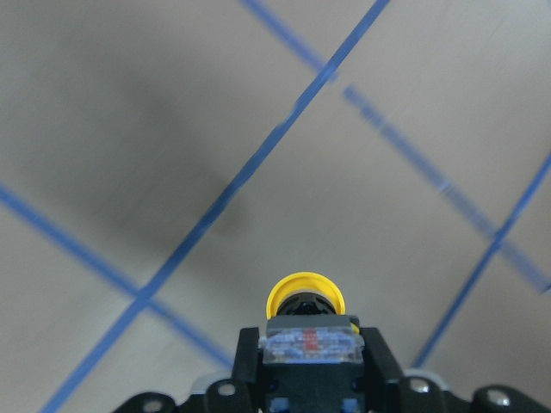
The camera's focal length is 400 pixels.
Q1. is the spot at pixel <532, 154> closer than 200 millimeters to the camera
Reply YES or NO.
A1. NO.

Q2. is the spot at pixel <225, 128> closer than 700 millimeters to the camera
Reply YES or NO.
A2. YES.

Q3. is the spot at pixel <533, 142> closer than 300 millimeters to the camera
Reply YES or NO.
A3. NO.

